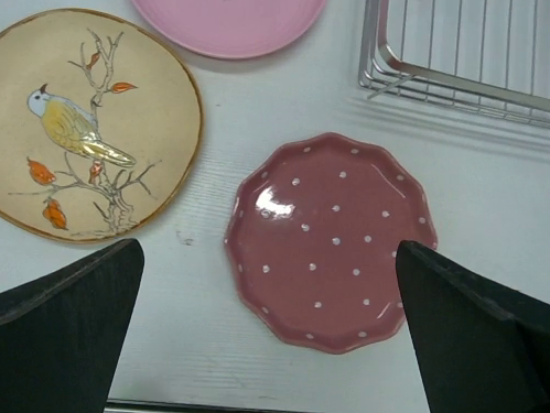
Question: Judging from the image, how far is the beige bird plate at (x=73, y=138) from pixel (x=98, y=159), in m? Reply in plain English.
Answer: approx 0.028 meters

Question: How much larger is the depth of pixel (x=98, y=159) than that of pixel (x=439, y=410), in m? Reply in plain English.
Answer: Just about 0.262 meters.

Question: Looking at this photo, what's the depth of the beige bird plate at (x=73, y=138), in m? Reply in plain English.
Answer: Roughly 0.370 meters.

